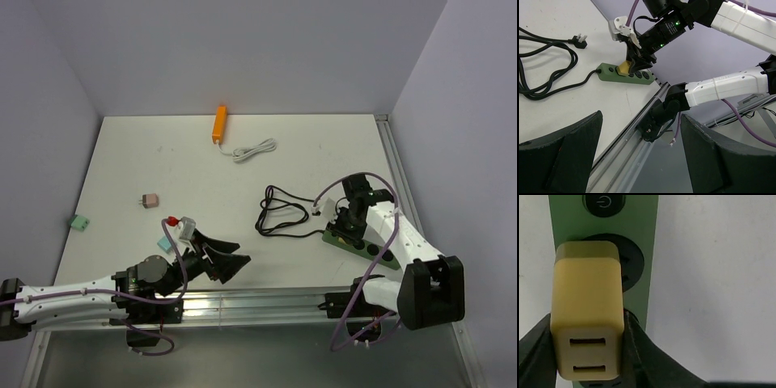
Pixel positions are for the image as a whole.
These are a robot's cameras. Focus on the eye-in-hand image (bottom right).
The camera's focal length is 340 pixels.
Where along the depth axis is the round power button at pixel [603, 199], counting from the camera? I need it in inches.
5.1 inches
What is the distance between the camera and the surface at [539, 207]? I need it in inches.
6.3 inches
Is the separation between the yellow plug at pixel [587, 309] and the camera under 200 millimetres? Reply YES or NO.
YES
